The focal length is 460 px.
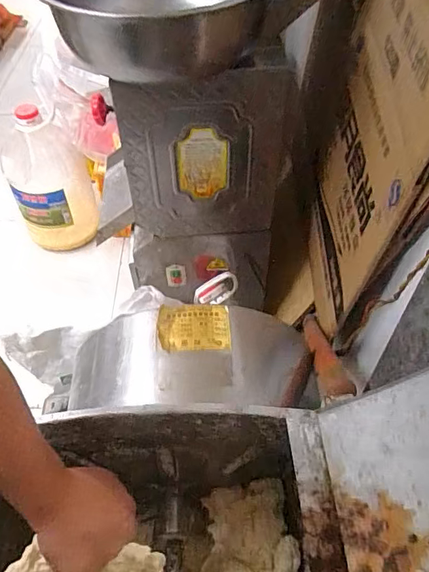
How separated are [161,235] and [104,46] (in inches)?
17.88

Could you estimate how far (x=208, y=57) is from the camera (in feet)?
2.23

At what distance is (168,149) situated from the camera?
0.86 metres

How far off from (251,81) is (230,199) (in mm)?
266

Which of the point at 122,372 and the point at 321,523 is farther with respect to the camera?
the point at 122,372

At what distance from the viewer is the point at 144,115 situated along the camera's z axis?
795mm

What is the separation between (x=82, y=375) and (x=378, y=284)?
0.49 m

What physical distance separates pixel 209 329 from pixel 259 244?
507 mm

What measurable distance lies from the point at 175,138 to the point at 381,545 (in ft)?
2.28

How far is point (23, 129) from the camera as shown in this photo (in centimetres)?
139.6

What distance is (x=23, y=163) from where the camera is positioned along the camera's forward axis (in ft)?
4.78

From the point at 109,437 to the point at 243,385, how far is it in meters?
0.17

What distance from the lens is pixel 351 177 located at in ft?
2.76

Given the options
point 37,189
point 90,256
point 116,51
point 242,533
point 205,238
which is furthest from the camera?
point 90,256

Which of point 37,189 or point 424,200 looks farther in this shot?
point 37,189

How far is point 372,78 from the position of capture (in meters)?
0.72

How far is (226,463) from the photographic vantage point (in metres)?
0.56

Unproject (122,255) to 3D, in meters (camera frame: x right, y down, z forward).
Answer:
(-0.339, -0.112, 1.697)

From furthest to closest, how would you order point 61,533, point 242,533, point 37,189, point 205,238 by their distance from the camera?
1. point 37,189
2. point 205,238
3. point 242,533
4. point 61,533

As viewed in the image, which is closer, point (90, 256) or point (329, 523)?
point (329, 523)

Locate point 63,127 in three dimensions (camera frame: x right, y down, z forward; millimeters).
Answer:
(-479, -504, 1471)

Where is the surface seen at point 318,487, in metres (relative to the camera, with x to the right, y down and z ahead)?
(0.096, 0.185, 0.427)

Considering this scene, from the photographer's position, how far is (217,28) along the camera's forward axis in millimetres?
640
